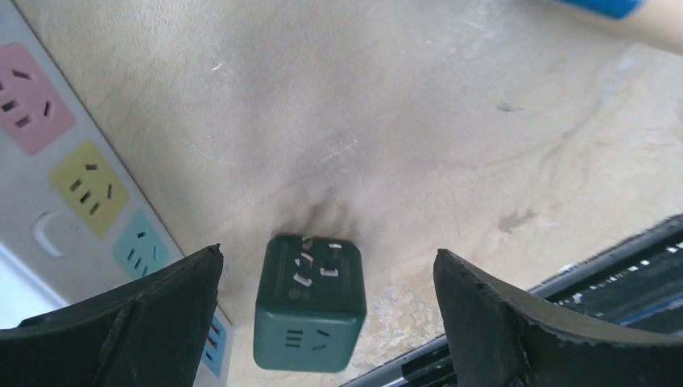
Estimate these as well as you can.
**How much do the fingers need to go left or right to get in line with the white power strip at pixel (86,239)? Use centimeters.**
Left 9.9 centimeters.

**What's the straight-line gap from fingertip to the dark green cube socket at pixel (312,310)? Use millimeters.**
40 millimeters.

